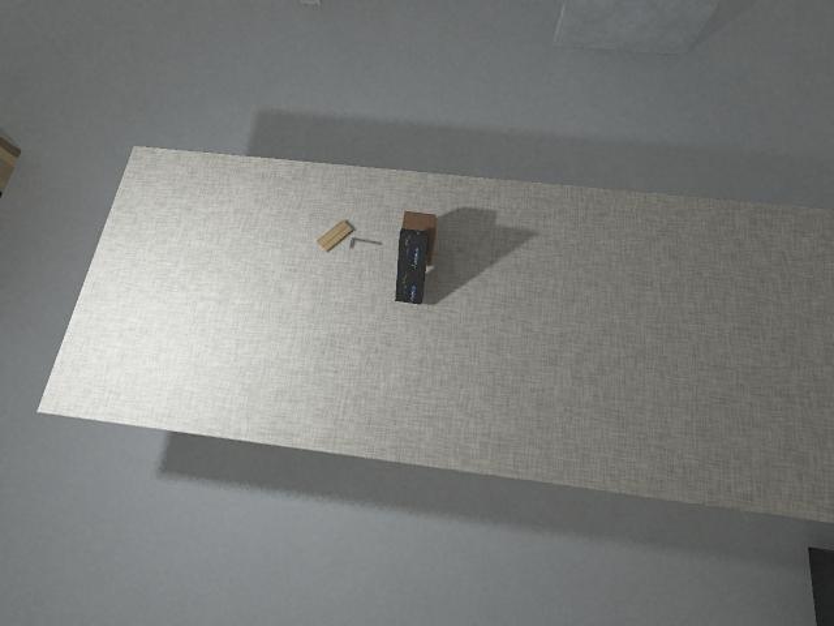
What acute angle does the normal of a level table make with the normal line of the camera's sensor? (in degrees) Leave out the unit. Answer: 17
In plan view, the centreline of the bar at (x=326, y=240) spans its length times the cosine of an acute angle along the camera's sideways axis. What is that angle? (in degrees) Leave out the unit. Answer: 43
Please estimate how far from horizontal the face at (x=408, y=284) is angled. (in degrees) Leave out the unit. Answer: 46
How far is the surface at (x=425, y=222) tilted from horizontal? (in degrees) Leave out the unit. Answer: 0
